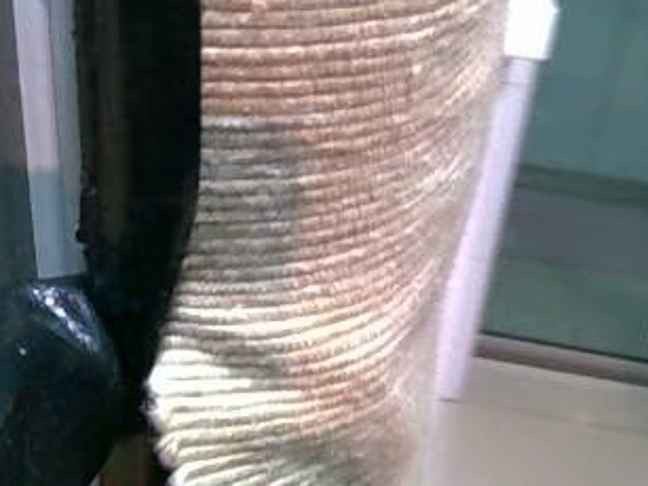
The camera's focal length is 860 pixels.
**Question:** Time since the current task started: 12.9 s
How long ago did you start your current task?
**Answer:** 12.9 seconds ago

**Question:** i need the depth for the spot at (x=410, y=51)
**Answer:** The depth is 8.2 centimetres.

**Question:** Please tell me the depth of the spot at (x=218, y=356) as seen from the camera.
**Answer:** It's 8.7 centimetres away.

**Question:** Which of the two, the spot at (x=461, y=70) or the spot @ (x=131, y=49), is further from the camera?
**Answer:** The spot at (x=461, y=70) is more distant.

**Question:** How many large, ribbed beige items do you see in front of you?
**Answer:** Just one

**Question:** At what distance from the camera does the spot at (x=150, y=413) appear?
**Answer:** 8.6 centimetres or so.

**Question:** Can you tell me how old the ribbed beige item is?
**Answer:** I can't tell its age from what I see.

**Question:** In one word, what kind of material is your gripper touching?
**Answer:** Fabric

